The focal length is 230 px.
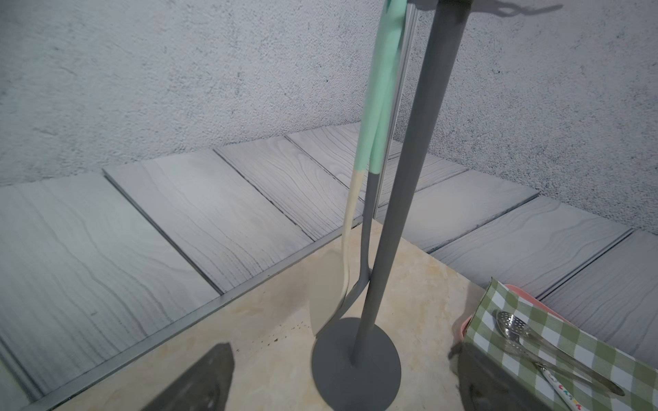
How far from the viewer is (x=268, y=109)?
0.385m

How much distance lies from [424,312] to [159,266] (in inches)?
17.36

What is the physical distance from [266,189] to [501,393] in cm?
41.2

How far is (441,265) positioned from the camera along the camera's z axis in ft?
1.706

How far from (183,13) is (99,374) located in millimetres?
435

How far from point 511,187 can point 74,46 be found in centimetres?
62.9

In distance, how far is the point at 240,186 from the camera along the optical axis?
0.388 metres

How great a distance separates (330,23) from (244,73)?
0.172m

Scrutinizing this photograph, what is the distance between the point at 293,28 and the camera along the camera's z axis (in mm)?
349

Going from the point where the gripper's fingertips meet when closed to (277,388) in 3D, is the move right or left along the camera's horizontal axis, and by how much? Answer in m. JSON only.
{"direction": "left", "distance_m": 0.083}

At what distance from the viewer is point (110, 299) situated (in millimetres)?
298

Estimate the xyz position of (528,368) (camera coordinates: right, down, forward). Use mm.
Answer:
(302, 221, 362)

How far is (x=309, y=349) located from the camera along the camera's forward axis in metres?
0.359

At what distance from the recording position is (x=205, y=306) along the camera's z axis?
391 mm

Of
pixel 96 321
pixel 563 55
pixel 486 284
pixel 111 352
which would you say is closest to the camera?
pixel 96 321

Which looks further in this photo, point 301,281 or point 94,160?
point 301,281

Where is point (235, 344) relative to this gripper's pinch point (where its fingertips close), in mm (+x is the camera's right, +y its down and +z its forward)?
(-155, 131, 255)

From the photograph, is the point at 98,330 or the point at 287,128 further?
the point at 287,128

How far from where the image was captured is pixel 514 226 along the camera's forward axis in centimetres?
45.2

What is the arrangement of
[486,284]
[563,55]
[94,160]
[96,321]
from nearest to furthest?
[94,160]
[96,321]
[563,55]
[486,284]

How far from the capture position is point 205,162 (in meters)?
0.343

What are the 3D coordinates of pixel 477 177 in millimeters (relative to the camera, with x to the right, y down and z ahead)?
(290, -77, 474)

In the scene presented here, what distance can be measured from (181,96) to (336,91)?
0.895 feet

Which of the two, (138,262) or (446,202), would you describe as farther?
(446,202)

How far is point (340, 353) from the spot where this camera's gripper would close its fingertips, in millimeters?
297

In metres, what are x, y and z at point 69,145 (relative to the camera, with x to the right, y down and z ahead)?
(-0.279, -0.071, 0.240)

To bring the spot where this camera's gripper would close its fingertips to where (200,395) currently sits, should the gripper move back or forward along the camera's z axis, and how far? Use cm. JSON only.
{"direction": "back", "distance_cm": 2.3}
